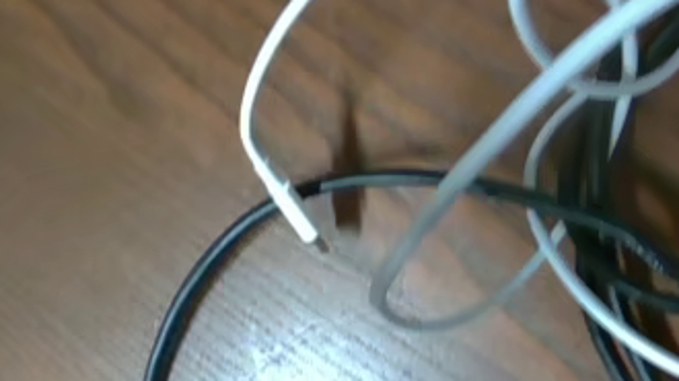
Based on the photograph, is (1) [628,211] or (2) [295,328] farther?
(2) [295,328]

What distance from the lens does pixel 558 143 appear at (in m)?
0.169

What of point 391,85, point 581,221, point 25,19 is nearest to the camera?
point 581,221

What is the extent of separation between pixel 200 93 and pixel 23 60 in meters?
0.073

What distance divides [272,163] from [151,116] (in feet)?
0.149

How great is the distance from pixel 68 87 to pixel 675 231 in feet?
0.608

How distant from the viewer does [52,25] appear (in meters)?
0.224

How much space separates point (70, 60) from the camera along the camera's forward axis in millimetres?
221

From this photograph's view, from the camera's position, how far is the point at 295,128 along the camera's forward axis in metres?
0.194

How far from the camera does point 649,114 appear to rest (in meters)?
0.165

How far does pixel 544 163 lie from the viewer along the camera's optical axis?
170 millimetres

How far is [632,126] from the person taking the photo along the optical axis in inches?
6.52

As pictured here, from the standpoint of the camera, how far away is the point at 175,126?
208mm

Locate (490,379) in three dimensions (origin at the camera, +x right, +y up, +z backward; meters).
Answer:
(0.039, -0.050, -0.175)

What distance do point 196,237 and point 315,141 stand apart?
0.049m

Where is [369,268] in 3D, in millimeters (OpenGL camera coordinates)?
(8, -22, -186)

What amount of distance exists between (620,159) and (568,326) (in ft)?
0.139

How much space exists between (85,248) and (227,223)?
0.056 m

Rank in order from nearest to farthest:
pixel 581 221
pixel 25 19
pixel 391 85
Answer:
pixel 581 221, pixel 391 85, pixel 25 19

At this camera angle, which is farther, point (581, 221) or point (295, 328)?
point (295, 328)

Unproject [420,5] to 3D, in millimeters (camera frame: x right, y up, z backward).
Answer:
(21, 48, -183)

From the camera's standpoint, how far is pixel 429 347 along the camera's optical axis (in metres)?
0.181

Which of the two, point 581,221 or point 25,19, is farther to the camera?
point 25,19
